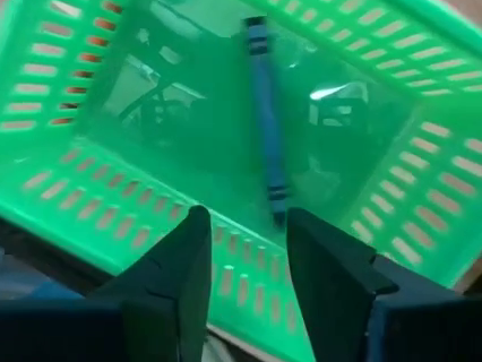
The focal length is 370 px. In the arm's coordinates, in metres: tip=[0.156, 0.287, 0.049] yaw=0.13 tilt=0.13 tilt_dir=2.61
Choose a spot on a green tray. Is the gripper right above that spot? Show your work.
Green tray: at (247, 125)
Going straight down, the gripper lands at: (256, 164)
Offset right in the image: about -0.005 m
Offset up in the image: about 0.018 m
Image right, in the arm's axes = (cos(yaw), sin(yaw)) = (cos(0.13), sin(0.13)) = (0.992, 0.130)
Image up, in the arm's axes = (-sin(yaw), cos(yaw)) = (-0.130, 0.992)
Move = offset right * image right + offset up * image up = -0.005 * (0.992, 0.130) + 0.018 * (-0.130, 0.992) = (-0.007, 0.017) m
Goal = tip + move = (0.156, 0.287) + (-0.007, 0.017) = (0.149, 0.304) m
Length of the move = sqrt((-0.007)^2 + 0.017^2) = 0.018 m
Lined up (within 0.02 m)? 0.018 < 0.02, so yes
